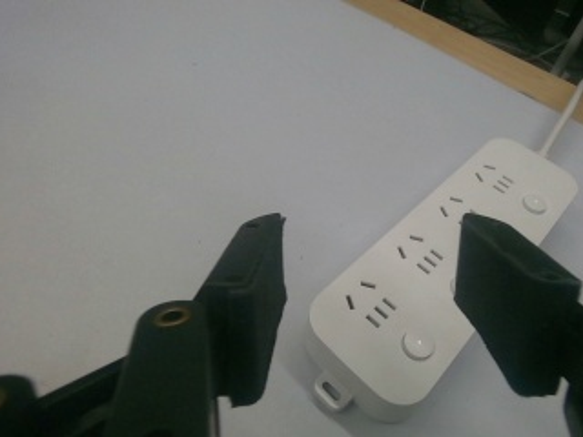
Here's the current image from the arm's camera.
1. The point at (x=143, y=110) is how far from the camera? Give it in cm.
approx. 32.1 centimeters
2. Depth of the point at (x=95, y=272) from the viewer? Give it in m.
approx. 0.233 meters
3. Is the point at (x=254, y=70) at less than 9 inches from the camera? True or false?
false
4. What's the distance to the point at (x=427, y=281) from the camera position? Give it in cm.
approx. 19.8 centimeters
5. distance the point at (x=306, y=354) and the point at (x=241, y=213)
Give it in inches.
approx. 3.9 inches
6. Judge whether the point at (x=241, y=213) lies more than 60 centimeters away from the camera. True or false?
false
